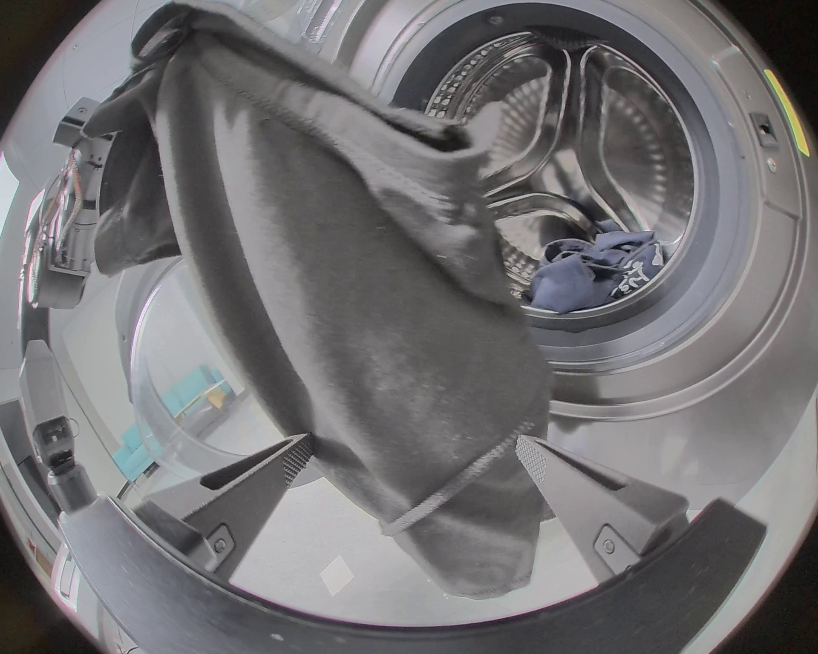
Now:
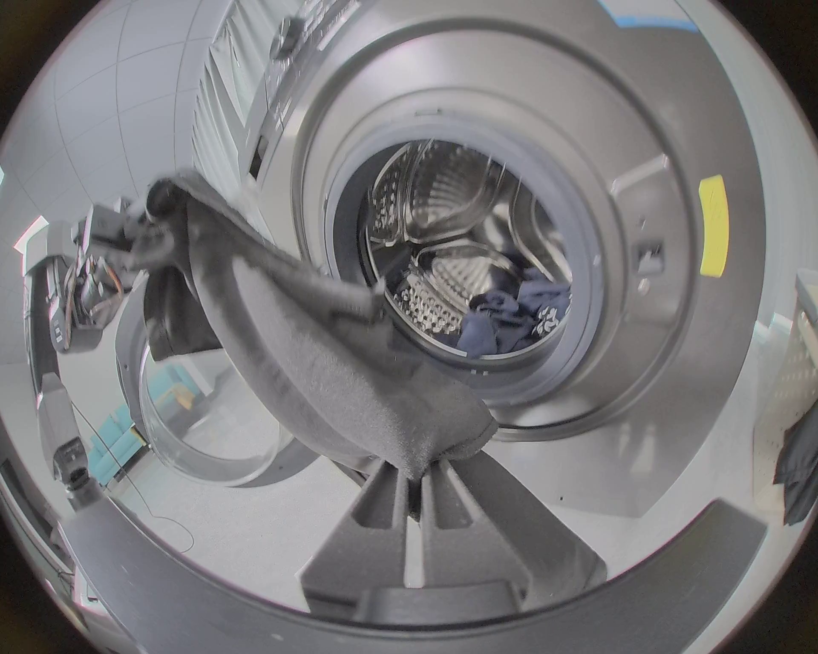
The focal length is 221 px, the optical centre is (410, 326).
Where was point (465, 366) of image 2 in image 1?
[554, 325]
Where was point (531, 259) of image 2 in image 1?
[604, 207]
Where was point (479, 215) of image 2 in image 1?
[535, 166]
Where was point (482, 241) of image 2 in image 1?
[543, 192]
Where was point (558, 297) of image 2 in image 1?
[642, 247]
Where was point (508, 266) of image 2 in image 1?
[577, 218]
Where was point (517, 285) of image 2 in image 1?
[588, 241]
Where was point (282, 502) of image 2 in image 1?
[307, 508]
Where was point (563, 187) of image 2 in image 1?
moved
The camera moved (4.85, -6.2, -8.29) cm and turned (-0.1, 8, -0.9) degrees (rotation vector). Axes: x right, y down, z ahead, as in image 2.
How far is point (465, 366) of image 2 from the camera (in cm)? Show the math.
Match in image 1: (554, 325)
Lens distortion: too large to triangulate
Depth by eye: about 33.6 cm
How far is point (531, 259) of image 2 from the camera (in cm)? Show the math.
Match in image 1: (604, 207)
Lens distortion: too large to triangulate
Depth by eye: about 39.7 cm
